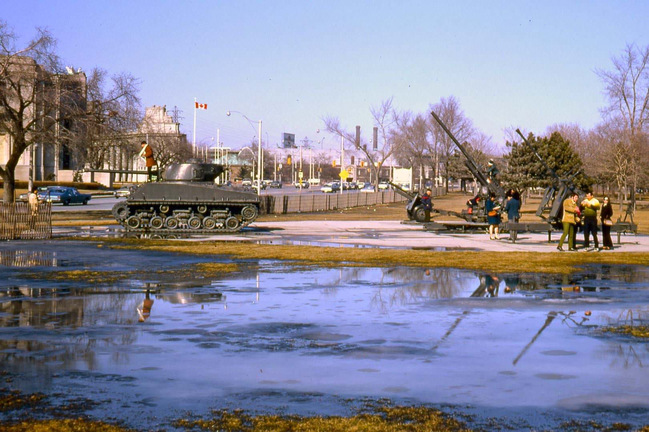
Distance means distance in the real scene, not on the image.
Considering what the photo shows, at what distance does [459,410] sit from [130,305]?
22.6 feet

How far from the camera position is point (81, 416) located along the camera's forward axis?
6.65 m

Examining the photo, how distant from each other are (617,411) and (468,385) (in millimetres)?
1379

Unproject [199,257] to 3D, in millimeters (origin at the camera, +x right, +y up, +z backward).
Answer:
(-3144, -1030, -20297)

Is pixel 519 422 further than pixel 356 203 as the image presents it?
No

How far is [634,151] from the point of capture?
5906 centimetres

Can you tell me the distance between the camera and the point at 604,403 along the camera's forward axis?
7086 millimetres

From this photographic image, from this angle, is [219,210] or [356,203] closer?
[219,210]

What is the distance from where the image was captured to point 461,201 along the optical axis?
74062 mm

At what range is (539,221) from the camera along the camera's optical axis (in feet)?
135

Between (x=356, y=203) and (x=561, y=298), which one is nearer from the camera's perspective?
(x=561, y=298)

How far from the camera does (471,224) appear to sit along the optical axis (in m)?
31.5

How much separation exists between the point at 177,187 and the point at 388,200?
3825cm

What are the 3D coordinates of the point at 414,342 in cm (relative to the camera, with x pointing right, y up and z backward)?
(108, -152, -970)

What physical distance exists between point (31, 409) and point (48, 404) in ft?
0.58

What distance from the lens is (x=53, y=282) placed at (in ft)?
49.0

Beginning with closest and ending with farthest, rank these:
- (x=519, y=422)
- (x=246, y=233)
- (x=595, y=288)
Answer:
(x=519, y=422) → (x=595, y=288) → (x=246, y=233)

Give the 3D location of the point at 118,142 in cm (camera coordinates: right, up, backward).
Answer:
(-1033, 370, -4053)

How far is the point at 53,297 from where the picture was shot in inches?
516

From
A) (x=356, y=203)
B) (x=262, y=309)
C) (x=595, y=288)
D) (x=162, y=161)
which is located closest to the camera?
(x=262, y=309)

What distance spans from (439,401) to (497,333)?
3391 millimetres

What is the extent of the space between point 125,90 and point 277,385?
3181 centimetres

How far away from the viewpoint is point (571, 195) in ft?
85.5
